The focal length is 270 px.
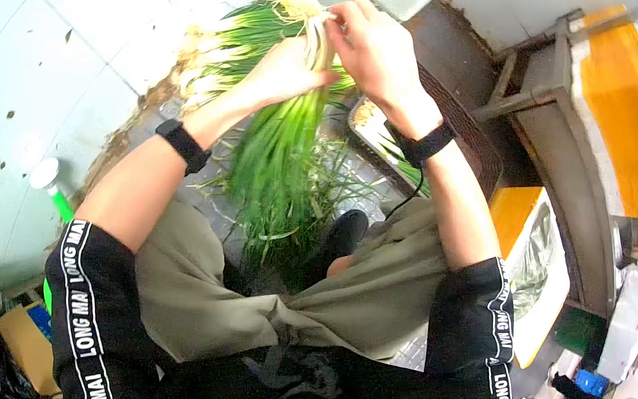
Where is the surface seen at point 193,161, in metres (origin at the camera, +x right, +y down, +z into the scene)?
(-0.121, -0.039, 0.242)

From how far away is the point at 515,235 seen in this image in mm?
747

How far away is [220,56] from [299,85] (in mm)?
544

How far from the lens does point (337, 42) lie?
10.41 inches

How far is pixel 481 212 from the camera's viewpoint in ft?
0.885

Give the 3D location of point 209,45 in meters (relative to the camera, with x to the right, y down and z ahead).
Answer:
(-0.303, -0.452, 0.642)

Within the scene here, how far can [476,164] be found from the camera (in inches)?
37.19

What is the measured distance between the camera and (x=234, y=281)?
756 mm

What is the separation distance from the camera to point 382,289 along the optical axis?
15.20 inches

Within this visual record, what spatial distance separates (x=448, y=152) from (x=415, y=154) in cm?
3.7

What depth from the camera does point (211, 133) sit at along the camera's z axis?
0.248 metres

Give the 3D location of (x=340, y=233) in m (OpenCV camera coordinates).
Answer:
(0.064, 0.102, 0.810)

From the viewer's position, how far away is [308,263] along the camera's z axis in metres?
0.779

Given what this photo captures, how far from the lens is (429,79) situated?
851mm
